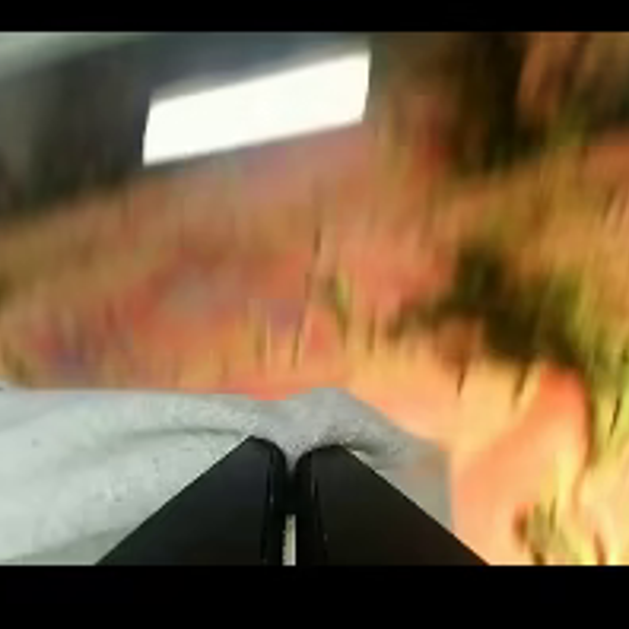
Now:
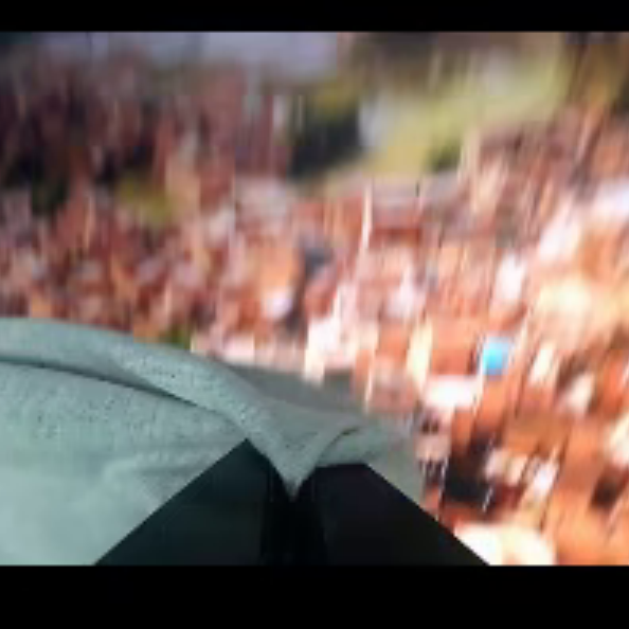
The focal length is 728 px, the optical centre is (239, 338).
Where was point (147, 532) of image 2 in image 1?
on the gripper
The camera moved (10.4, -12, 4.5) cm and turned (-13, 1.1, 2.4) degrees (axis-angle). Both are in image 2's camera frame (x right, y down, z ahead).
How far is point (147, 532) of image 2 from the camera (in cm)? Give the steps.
In image 1: it moves with the camera, so can't triangulate
Depth ~ 10.9 cm
